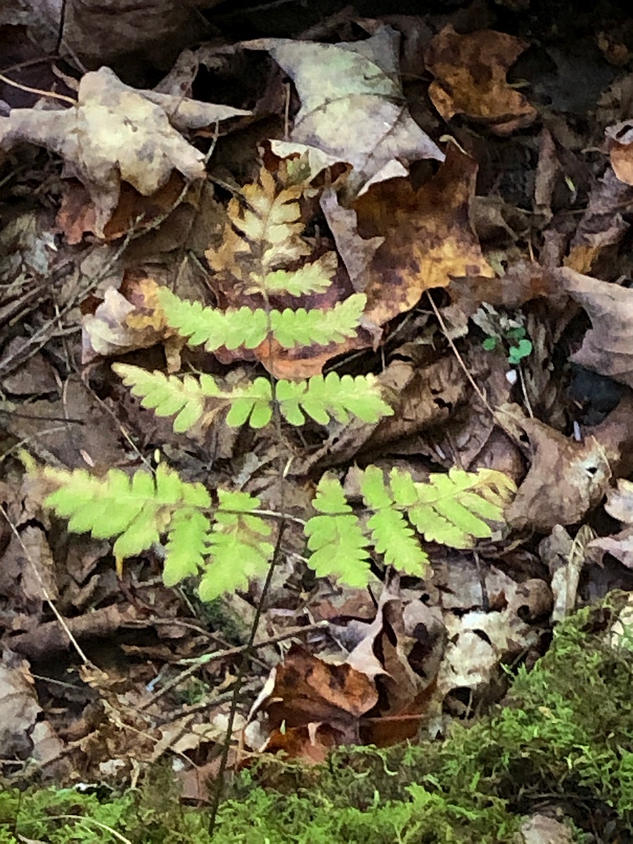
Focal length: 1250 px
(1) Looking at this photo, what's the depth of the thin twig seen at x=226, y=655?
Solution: Estimated at 500 millimetres.
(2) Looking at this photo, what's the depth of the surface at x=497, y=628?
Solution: Estimated at 517 millimetres.
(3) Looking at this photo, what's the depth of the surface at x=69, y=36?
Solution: Estimated at 615 millimetres.
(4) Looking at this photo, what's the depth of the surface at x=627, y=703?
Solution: Estimated at 413 millimetres.
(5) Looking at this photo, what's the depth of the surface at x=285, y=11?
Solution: Estimated at 639 millimetres.
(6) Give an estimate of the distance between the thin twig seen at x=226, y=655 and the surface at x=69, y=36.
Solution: Approximately 317 millimetres.
